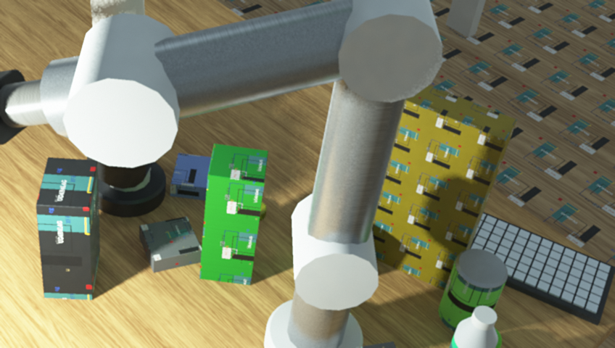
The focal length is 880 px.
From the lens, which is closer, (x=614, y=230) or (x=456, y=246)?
(x=456, y=246)

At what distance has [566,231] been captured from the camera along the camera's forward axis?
7.920 feet

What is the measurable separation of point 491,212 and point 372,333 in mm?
357

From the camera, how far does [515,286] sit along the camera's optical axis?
1.336m

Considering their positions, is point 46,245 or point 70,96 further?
point 46,245

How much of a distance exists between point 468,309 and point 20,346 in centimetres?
60.4

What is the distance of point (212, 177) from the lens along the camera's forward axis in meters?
1.144

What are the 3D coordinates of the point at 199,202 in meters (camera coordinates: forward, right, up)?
(1.393, -0.172, -0.045)

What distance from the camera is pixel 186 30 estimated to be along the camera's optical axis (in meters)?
1.765

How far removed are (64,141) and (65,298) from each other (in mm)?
345

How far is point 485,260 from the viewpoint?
1.224 m

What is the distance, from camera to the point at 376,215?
1299 mm

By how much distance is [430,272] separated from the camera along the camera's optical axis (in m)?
1.312

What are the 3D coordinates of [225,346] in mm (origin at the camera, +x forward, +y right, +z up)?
(1188, -110, -233)

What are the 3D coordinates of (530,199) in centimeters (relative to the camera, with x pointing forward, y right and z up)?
(249.9, 63.4, -7.1)

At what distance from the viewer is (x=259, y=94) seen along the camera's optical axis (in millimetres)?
833

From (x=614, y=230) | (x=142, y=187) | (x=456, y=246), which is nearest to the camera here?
(x=456, y=246)

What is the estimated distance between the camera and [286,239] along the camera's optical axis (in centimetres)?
135.7

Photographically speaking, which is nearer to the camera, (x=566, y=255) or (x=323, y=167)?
(x=323, y=167)

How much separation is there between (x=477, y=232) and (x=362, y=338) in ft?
0.975

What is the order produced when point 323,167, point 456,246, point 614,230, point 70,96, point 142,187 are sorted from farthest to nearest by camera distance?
point 614,230
point 142,187
point 456,246
point 323,167
point 70,96

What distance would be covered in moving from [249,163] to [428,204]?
26.4 cm

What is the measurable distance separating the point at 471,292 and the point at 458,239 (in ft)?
0.283
